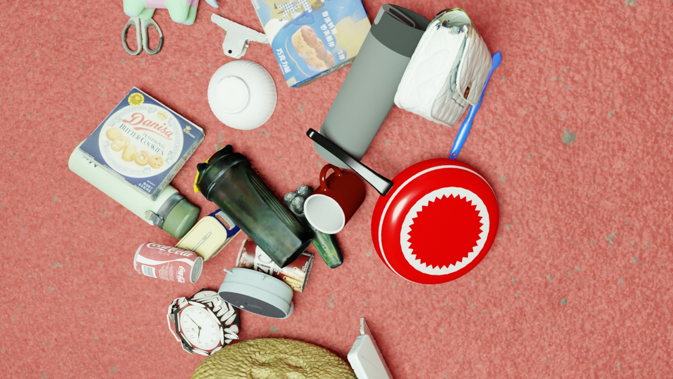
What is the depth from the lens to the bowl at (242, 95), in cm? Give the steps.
Edge pixels: (241, 59), (241, 130)
Physical size across the view ≈ 11.7 cm
Size in pixels = 130 - 59 = 71 px
Focal length ≈ 480 px
Distance = focal length × physical size / size in pixels = 480 × 11.7 / 71 = 79.1 cm
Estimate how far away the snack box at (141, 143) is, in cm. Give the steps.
Edge pixels: (105, 117), (181, 167)
Physical size across the view ≈ 15.3 cm
Size in pixels = √((181 - 105)² + (167 - 117)²) = 91 px
Distance = focal length × physical size / size in pixels = 480 × 15.3 / 91 = 80.7 cm
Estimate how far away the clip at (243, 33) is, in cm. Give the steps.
Edge pixels: (210, 18), (268, 42)
Physical size across the view ≈ 10.3 cm
Size in pixels = √((268 - 210)² + (42 - 18)²) = 63 px
Distance = focal length × physical size / size in pixels = 480 × 10.3 / 63 = 78.5 cm
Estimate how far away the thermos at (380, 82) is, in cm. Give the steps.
Edge pixels: (410, 10), (342, 148)
Physical size across the view ≈ 22.9 cm
Size in pixels = √((410 - 342)² + (148 - 10)²) = 154 px
Distance = focal length × physical size / size in pixels = 480 × 22.9 / 154 = 71.4 cm
